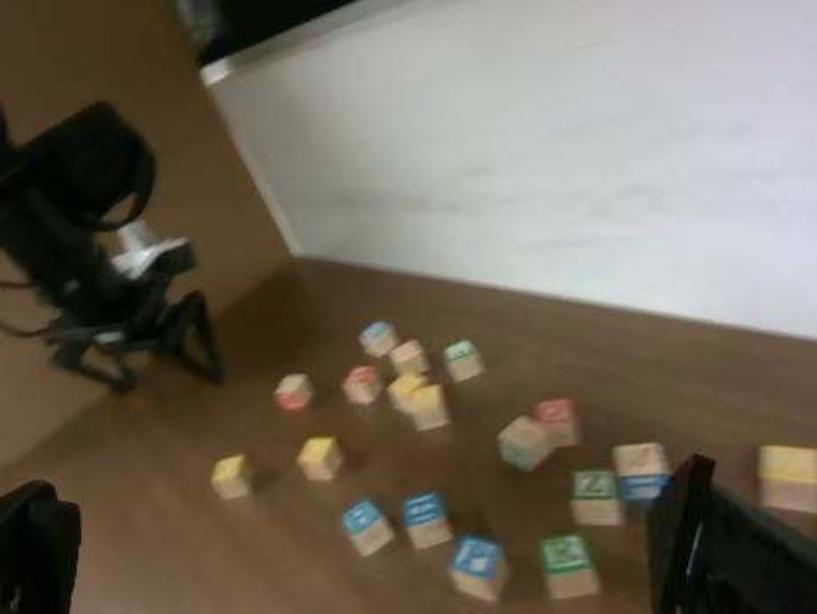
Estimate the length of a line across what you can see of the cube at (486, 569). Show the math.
Real size ≈ 4.2 cm
Edge pixels: (452, 558), (506, 576)
Apparent size = √((506 - 452)² + (576 - 558)²) = 57 px
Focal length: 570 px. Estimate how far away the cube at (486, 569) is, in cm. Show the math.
Distance = focal length · real size / apparent size = 570 · 4.2 / 57 = 42.0 cm
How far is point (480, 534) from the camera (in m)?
0.47
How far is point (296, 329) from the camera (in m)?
0.90
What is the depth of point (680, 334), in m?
0.57
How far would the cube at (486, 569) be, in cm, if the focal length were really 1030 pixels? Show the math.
Distance = focal length · real size / apparent size = 1030 · 4.2 / 57 = 75.9 cm
